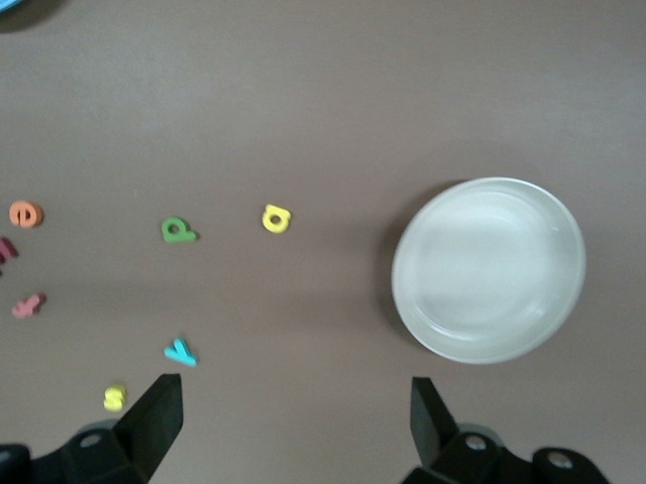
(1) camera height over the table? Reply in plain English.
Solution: The lens's height over the table is 39.8 centimeters.
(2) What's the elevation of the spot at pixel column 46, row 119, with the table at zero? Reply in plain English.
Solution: Relative to the table, the height of the spot at pixel column 46, row 119 is 0.0 centimeters.
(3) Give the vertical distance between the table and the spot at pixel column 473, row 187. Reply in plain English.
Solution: The spot at pixel column 473, row 187 is 1.6 centimeters above the table.
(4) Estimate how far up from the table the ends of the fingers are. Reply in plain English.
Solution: The tool tip's height over the table is 25.1 centimeters.
